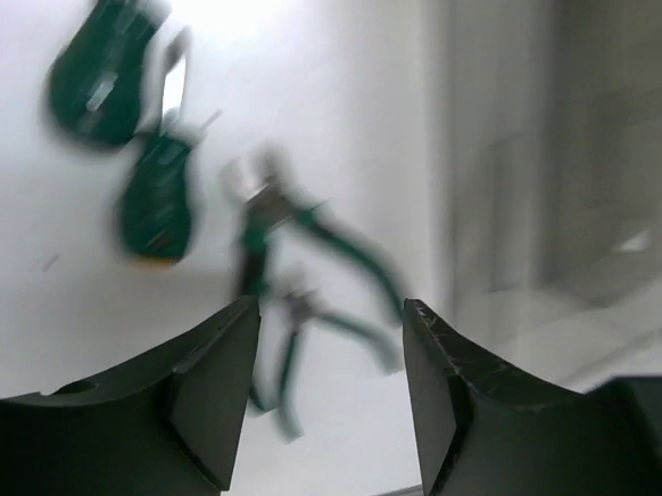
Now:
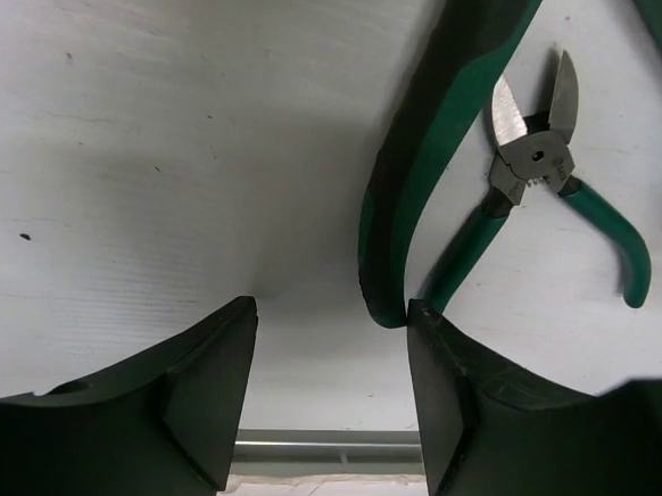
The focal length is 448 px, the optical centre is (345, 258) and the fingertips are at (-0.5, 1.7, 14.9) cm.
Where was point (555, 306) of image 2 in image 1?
[349, 386]
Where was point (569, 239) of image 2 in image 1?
[336, 346]
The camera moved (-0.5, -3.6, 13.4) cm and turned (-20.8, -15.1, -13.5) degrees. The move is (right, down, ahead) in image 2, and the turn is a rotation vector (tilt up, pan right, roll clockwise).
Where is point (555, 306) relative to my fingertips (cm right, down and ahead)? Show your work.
Match in image 1: (349, 386)
Lens distortion: small
Without the rotation = (349, 386) rotated by (20.8, 15.1, 13.5) degrees = (457, 233)
Parallax in x = 457 - 555 = -98 px
Pixels from centre = 457 - 345 = 112 px
Depth = (focal length × move right - pixels from centre × move ahead) / parallax = (448 × (-0.5) - 112 × 13.4) / (-98) = (-224 - 1500.8) / (-98) = -1724.8 / (-98) = 17.6 cm
Right of the camera = (x - centre x) × depth / focal length = (555 - 345) × 17.6 / 448 = 8.3 cm
Down from the camera = (y - centre y) × depth / focal length = (306 - 258) × 17.6 / 448 = 1.9 cm
From the fingertips = (right, down, depth) - fingertips = (8.3, 1.9, 17.6) - (-0.5, 1.7, 14.9) = (8.8, 0.2, 2.7) cm
Between the fingers? no
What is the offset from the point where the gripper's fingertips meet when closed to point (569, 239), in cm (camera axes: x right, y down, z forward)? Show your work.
Match in image 1: (336, 346)
Lens distortion: small
Without the rotation = (336, 346) rotated by (20.8, 15.1, 13.5) degrees = (455, 192)
Parallax in x = 455 - 569 = -114 px
Pixels from centre = 455 - 345 = 110 px
Depth = (focal length × move right - pixels from centre × move ahead) / parallax = (448 × (-0.5) - 110 × 13.4) / (-114) = (-224 - 1474) / (-114) = -1698 / (-114) = 14.9 cm
Right of the camera = (x - centre x) × depth / focal length = (569 - 345) × 14.9 / 448 = 7.5 cm
Down from the camera = (y - centre y) × depth / focal length = (239 - 258) × 14.9 / 448 = -0.6 cm
From the fingertips = (right, down, depth) - fingertips = (7.5, -0.6, 14.9) - (-0.5, 1.7, 14.9) = (8.0, -2.3, 0.0) cm
Between the fingers? no
